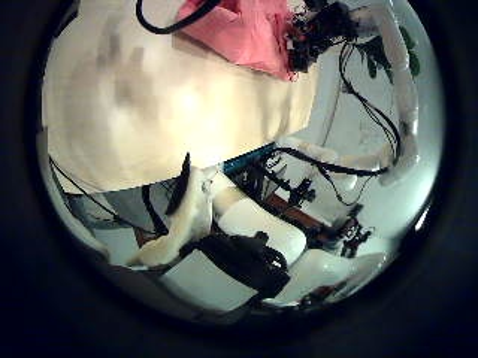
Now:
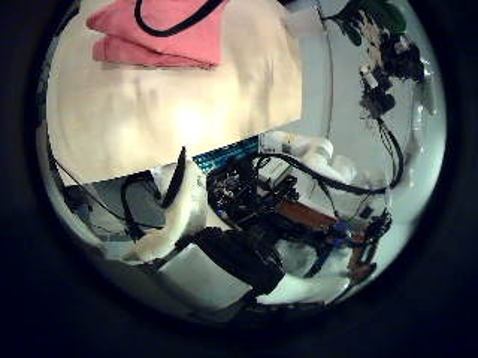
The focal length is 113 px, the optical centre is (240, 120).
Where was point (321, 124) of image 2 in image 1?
[320, 134]
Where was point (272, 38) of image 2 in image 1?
hidden
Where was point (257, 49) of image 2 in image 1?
hidden
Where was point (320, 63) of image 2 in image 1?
[330, 78]
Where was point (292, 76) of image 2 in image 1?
[309, 89]
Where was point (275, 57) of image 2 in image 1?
hidden
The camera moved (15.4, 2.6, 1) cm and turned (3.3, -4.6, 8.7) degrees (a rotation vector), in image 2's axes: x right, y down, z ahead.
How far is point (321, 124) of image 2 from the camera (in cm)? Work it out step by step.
In image 1: (320, 134)
Lens distortion: too large to triangulate
Depth ≈ 100.6 cm
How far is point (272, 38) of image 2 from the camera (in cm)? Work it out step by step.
In image 1: hidden, so can't triangulate
Depth ≈ 45.0 cm
